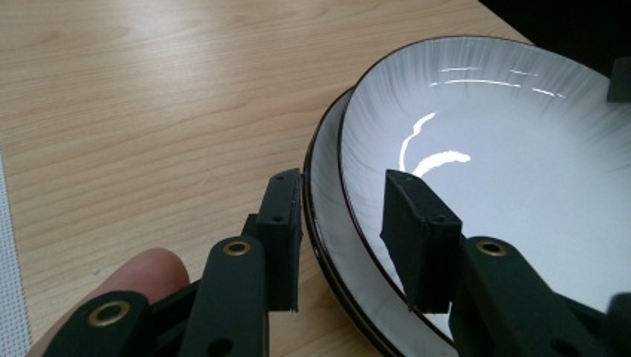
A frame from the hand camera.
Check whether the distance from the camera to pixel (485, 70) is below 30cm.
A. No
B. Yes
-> B. Yes
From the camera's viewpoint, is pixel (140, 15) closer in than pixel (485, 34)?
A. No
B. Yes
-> B. Yes
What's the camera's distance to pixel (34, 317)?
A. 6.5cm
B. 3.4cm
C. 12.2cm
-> C. 12.2cm
